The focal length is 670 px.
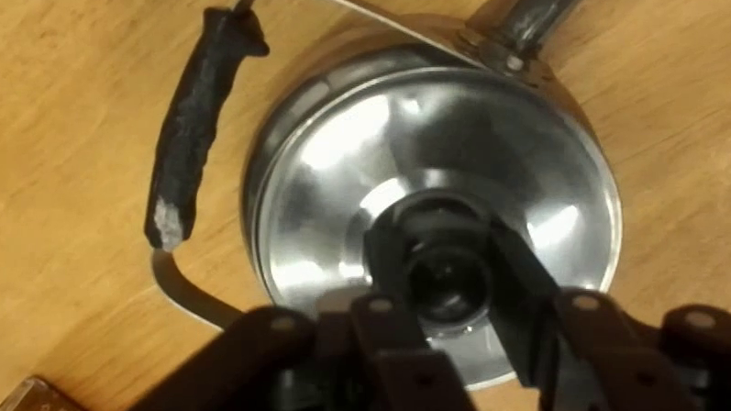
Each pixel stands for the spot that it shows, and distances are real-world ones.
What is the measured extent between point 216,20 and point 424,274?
97 millimetres

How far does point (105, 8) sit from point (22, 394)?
0.576ft

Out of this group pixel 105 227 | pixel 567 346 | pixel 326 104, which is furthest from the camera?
pixel 105 227

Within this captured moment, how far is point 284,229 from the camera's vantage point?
0.586 feet

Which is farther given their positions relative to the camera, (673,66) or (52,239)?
(52,239)

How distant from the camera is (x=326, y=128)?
0.553 feet

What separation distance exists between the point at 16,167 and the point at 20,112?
0.024 meters

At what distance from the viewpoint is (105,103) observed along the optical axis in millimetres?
254

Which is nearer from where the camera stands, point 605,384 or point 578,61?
point 605,384

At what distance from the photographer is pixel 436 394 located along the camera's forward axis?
94 mm

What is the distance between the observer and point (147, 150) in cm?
26.1

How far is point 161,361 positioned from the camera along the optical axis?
0.985 ft

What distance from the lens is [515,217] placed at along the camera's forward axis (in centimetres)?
17.4

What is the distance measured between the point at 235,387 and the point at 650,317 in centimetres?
22.8

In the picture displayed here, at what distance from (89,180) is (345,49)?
14.2 centimetres

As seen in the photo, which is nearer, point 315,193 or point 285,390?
point 285,390

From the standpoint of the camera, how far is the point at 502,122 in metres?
0.167

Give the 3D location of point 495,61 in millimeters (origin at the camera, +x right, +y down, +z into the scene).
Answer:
(32, -36, 169)

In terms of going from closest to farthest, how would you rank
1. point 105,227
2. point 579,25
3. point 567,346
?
1. point 567,346
2. point 579,25
3. point 105,227

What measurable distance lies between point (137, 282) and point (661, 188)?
215 mm

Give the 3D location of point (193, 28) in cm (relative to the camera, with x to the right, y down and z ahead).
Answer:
(-6.3, -6.4, 24.2)

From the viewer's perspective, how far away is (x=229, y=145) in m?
0.259

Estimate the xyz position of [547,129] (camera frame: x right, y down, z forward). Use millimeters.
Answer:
(45, -19, 169)
